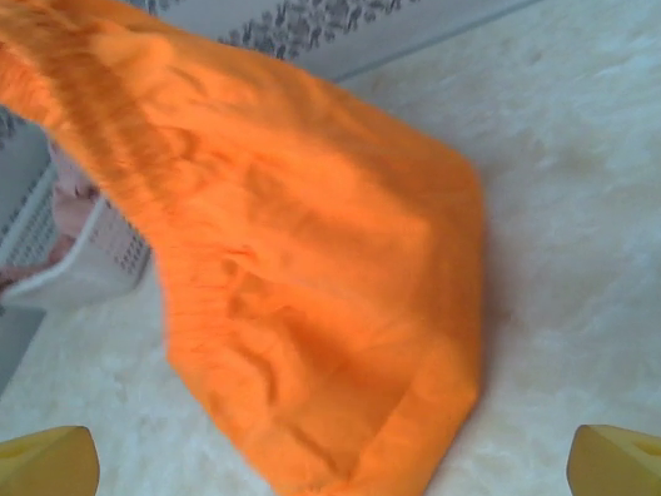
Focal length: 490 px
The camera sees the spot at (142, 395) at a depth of 0.51 metres.
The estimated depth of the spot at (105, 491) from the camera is 0.46 metres.
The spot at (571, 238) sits 0.33 metres from the camera.
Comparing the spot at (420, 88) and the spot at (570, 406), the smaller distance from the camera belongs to the spot at (570, 406).
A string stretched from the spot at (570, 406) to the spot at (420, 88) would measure 0.36 metres.
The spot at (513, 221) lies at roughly 0.37 metres from the camera.
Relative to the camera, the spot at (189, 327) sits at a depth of 0.28 metres.
